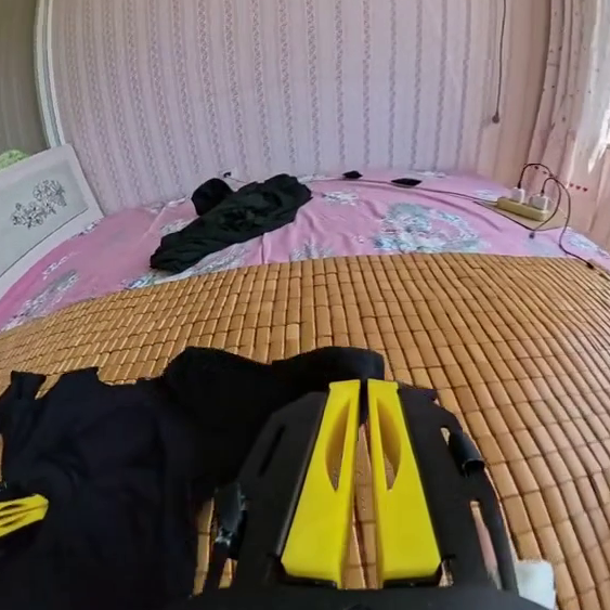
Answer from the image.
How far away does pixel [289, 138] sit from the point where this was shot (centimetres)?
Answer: 170.7 centimetres, roughly.
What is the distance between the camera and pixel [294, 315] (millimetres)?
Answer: 588 millimetres from the camera.
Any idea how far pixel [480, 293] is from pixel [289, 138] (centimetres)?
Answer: Approximately 153.9 centimetres.
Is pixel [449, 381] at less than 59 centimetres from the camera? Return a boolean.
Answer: true
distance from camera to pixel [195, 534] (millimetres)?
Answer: Approximately 259 millimetres.
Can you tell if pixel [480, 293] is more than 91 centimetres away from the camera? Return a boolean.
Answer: false
